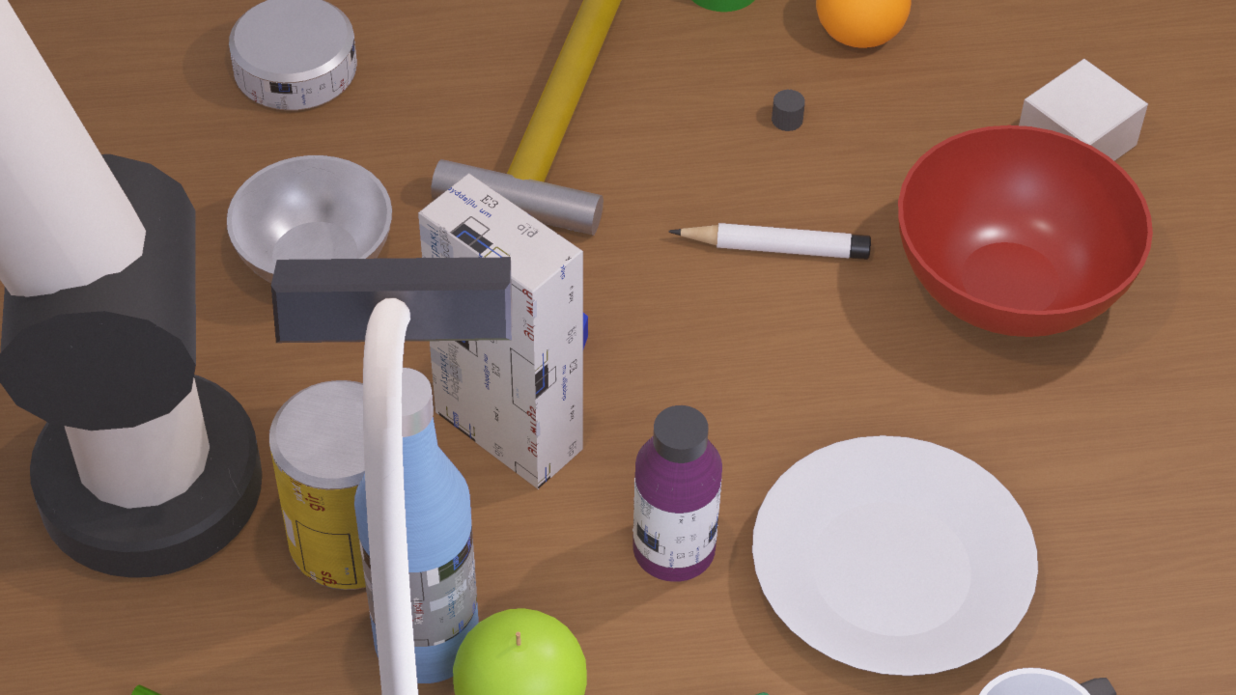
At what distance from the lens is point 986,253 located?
4.762 feet

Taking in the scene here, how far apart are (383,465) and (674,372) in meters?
0.614

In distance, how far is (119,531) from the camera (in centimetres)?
127.2

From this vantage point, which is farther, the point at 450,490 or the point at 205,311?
the point at 205,311

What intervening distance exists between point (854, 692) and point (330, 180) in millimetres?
484

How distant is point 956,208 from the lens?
1455mm

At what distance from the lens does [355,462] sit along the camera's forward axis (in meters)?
1.212

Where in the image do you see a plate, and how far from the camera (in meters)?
(895, 555), 1.305 meters

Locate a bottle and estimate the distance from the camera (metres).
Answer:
(677, 496), 1.231 metres

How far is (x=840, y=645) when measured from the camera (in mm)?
1253

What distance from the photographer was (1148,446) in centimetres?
136.2

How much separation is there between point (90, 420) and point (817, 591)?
0.421 m

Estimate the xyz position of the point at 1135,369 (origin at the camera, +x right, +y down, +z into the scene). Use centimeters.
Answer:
(32.4, 1.4, 139.9)

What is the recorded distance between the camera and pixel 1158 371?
139.8 centimetres

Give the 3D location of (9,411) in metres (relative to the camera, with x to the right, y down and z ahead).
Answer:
(-0.373, 0.039, 1.368)

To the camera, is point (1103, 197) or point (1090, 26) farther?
point (1090, 26)

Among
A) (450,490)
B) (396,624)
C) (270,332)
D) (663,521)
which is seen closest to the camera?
(396,624)

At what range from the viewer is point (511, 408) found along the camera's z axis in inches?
50.96

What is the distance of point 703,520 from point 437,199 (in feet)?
0.765
